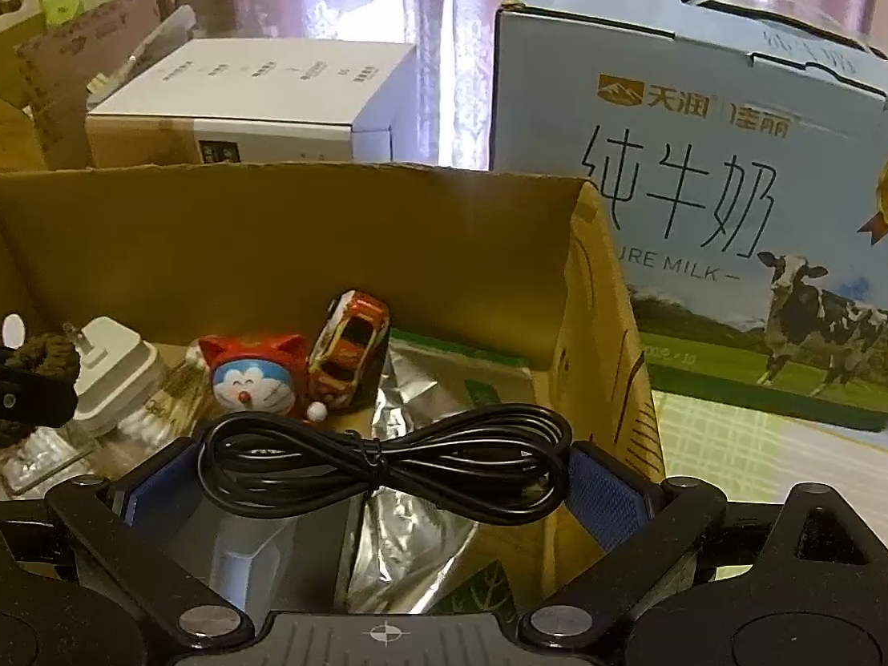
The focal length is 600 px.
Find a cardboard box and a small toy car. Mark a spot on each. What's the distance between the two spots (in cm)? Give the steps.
Cardboard box: pixel (757, 153), depth: about 20.8 cm
Small toy car: pixel (357, 323), depth: about 29.7 cm
Difference in the image plane: about 18.3 cm
Depth difference = 29.7 - 20.8 = 8.9 cm
Distance = sqrt(difference in the image plane^2 + depth difference^2) = sqrt(18.3^2 + 8.9^2) = 20.3 cm
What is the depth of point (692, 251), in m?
0.251
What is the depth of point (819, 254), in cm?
22.4
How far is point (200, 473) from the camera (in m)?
0.120
